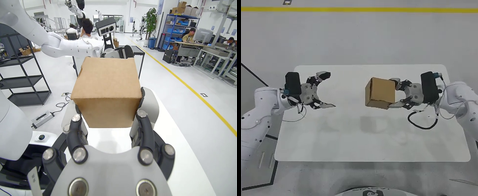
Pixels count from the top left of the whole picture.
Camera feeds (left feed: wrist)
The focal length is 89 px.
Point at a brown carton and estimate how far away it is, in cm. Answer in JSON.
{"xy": [106, 92], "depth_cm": 10.0}
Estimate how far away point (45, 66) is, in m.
2.628
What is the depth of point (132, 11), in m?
4.668
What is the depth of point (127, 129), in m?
0.479
